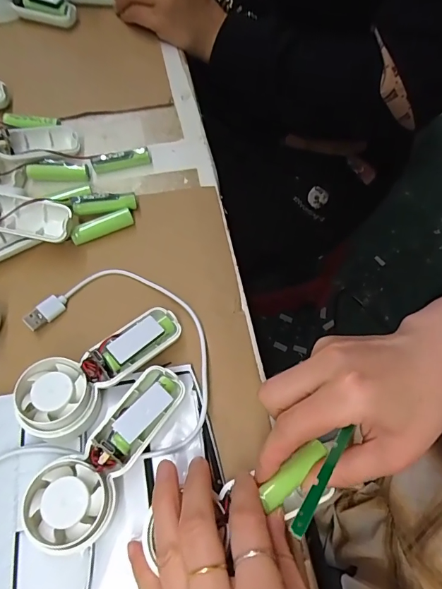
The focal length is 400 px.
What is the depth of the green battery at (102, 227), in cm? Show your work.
Endpoints: (70, 238), (132, 214)
Real span ≈ 5.3 cm
Apparent span = √((132 − 70)² + (238 − 214)²) = 66 px
Distance from the camera = focal length × real span ÷ apparent span = 400 × 5.3 ÷ 66 = 32.1 cm
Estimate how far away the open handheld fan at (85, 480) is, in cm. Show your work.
Endpoints: (184, 386), (30, 540)
Real span ≈ 12.8 cm
Apparent span = √((184 − 30)² + (540 − 386)²) = 218 px
Distance from the camera = focal length × real span ÷ apparent span = 400 × 12.8 ÷ 218 = 23.5 cm
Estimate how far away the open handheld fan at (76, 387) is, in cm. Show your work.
Endpoints: (31, 434), (161, 307)
Real span ≈ 11.8 cm
Apparent span = √((161 − 31)² + (434 − 307)²) = 182 px
Distance from the camera = focal length × real span ÷ apparent span = 400 × 11.8 ÷ 182 = 25.9 cm
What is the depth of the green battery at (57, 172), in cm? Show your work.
Endpoints: (25, 171), (89, 171)
Real span ≈ 5.6 cm
Apparent span = 89 − 25 = 64 px
Distance from the camera = focal length × real span ÷ apparent span = 400 × 5.6 ÷ 64 = 35.0 cm
